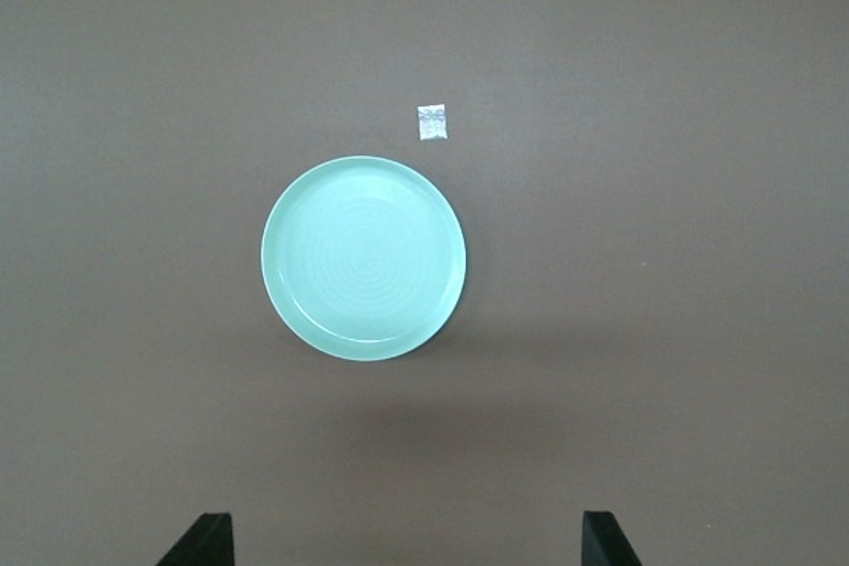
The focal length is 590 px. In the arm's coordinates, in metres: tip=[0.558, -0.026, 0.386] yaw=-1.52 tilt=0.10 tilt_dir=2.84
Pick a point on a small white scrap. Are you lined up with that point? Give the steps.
Small white scrap: pixel (432, 121)
Spot straight below the gripper: (448, 297)
Offset right in the picture: about -0.011 m
Offset up in the picture: about 0.156 m
Picture right, in the arm's axes = (cos(yaw), sin(yaw)) = (cos(-1.52), sin(-1.52)) = (0.051, -0.999)
Picture up, in the arm's axes = (-sin(yaw), cos(yaw)) = (0.999, 0.051)
Move = offset right * picture right + offset up * picture up = -0.011 * (0.051, -0.999) + 0.156 * (0.999, 0.051) = (0.155, 0.019) m
Goal = tip + move = (0.558, -0.026) + (0.155, 0.019) = (0.713, -0.007) m
Distance to move = sqrt(0.155^2 + 0.019^2) = 0.156 m
Lined up (within 0.02 m)? 0.156 >= 0.02, so no
